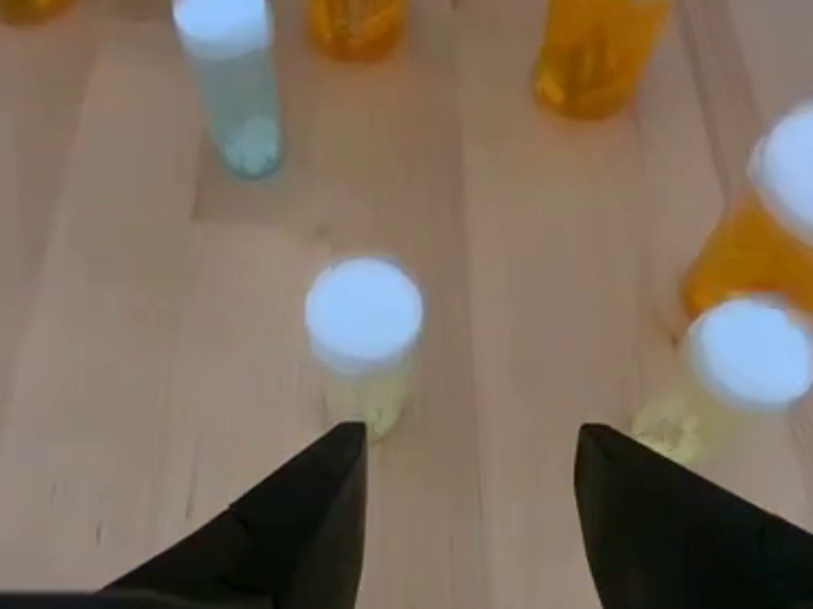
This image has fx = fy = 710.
**Suppose someone rolled the yellowish bottle at (748,375) directly at the white cap at (364,309). Would it head toward the left or right of the photo?
(A) right
(B) left**
(B) left

**For someone facing the lens head-on, which arm, right or left, could reach the yellowish bottle at (748,375) without crossing their body?
(A) right
(B) left**
(B) left

